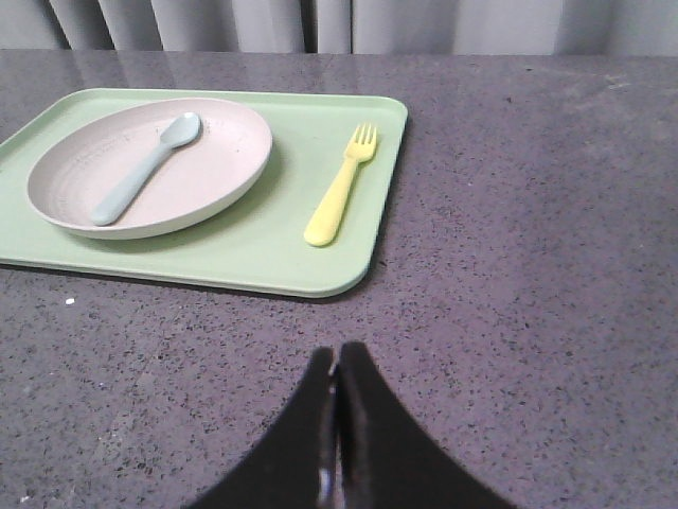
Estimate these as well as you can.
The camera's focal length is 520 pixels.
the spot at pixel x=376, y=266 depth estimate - 355 millimeters.
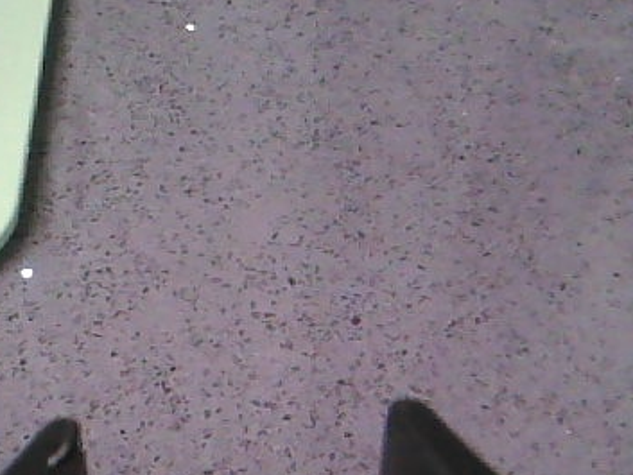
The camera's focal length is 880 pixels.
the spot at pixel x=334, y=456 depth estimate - 275 millimeters.
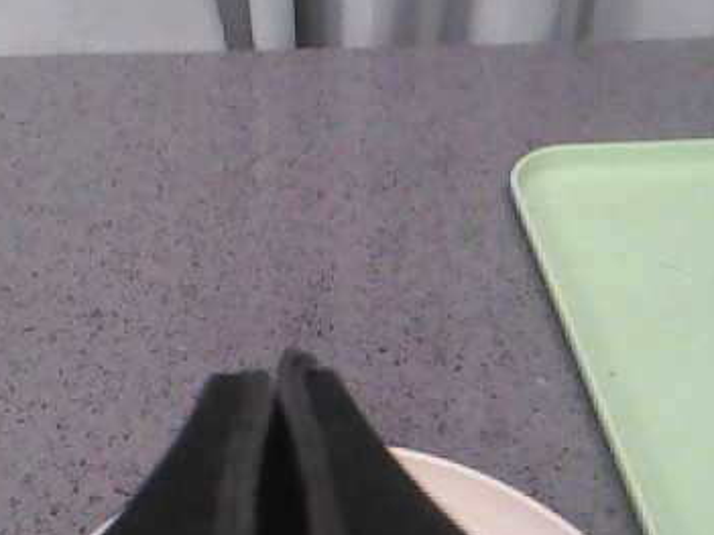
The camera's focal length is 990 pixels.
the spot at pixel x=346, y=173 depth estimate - 518 millimeters.
